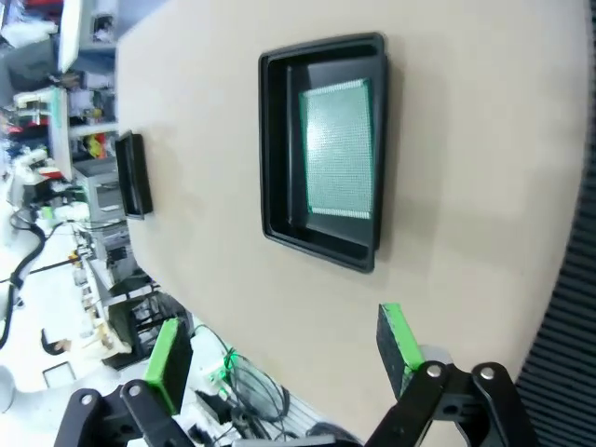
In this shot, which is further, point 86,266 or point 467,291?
point 86,266

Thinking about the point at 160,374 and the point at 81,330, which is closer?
the point at 160,374

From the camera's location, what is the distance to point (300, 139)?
325mm

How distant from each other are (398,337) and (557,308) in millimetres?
146

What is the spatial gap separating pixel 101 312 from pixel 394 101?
250.2 cm

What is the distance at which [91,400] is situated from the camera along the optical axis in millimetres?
81

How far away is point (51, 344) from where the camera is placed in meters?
1.74

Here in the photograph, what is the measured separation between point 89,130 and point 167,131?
176.0 centimetres

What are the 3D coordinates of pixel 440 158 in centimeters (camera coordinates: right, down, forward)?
(10.4, -5.3, 23.3)

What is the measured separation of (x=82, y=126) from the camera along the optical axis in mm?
2237

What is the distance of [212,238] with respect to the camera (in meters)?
0.50

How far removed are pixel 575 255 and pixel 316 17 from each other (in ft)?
0.95

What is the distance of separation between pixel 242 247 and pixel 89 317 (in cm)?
219.7

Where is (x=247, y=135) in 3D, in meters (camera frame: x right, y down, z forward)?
(-0.062, -0.112, 0.384)

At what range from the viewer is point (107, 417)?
81 millimetres

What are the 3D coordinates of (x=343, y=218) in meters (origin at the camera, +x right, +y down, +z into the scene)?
(0.040, -0.011, 0.310)

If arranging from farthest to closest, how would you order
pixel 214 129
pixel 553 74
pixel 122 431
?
pixel 214 129 → pixel 553 74 → pixel 122 431

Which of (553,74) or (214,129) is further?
(214,129)

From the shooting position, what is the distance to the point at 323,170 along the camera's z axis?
31.4cm

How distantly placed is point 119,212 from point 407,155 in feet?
7.79

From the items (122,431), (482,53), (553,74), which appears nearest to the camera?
(122,431)

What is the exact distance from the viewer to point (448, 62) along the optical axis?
0.676 feet

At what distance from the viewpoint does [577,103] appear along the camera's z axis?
0.490 ft
